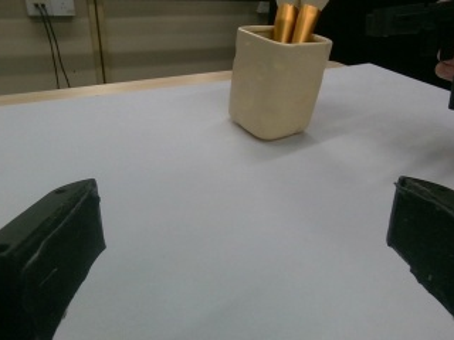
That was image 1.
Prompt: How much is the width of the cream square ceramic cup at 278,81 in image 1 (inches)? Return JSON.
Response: {"value_in": 3.7}

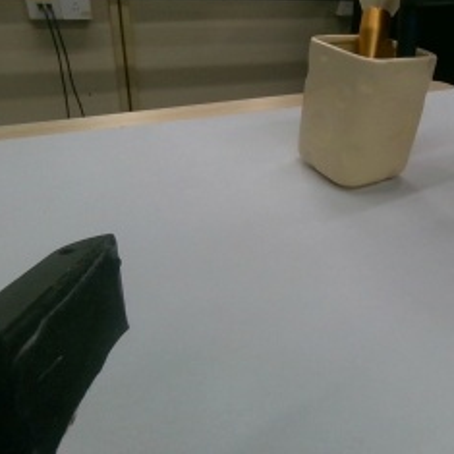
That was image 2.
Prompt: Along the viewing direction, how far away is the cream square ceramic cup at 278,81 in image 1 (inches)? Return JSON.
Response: {"value_in": 12.0}

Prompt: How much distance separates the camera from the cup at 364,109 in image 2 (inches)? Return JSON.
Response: {"value_in": 12.3}

